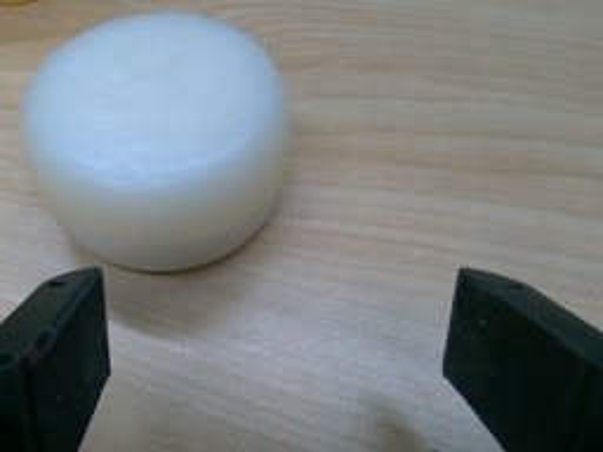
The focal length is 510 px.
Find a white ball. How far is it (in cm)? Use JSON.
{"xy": [156, 123], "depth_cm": 11.2}
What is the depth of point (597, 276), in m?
0.134
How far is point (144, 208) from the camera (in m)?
0.110
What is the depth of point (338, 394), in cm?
11.9
